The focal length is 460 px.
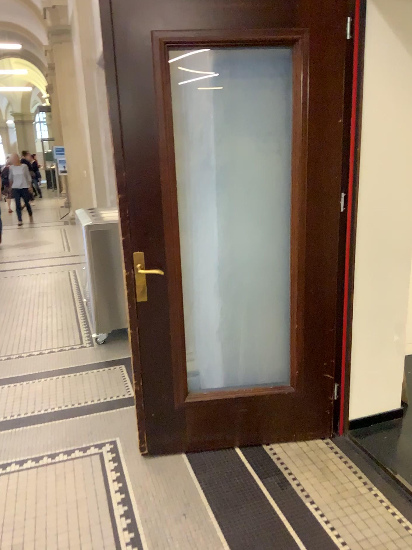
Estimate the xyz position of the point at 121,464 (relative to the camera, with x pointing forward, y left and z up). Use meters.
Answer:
(2.35, 0.43, -0.96)

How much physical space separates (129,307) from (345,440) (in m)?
1.35

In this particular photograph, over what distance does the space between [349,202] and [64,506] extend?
75.6 inches

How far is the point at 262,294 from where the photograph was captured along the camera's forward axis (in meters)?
2.48

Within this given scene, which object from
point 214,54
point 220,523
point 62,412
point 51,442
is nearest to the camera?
point 220,523

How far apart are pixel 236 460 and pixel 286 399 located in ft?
1.31

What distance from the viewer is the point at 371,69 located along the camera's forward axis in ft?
6.80

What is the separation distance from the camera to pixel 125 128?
199cm

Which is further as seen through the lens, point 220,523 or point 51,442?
point 51,442

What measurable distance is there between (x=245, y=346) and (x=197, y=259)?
0.58 metres

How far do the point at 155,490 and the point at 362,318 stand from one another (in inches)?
51.9

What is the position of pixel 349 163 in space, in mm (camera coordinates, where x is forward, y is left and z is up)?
(2161, -670, 520)

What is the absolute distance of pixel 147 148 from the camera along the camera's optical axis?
2.01 metres

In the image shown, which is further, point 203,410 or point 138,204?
point 203,410

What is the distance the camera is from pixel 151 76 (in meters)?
1.94

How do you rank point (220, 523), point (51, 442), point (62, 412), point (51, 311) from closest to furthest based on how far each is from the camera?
point (220, 523)
point (51, 442)
point (62, 412)
point (51, 311)

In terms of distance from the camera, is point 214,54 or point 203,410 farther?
point 203,410

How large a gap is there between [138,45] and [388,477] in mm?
2218

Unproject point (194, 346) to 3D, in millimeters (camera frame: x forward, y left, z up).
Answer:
(2807, 67, -434)

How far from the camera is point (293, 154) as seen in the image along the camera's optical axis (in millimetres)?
2090

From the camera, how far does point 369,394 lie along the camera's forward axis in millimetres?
2516

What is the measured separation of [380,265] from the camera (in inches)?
92.2

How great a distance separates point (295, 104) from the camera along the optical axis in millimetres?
2035
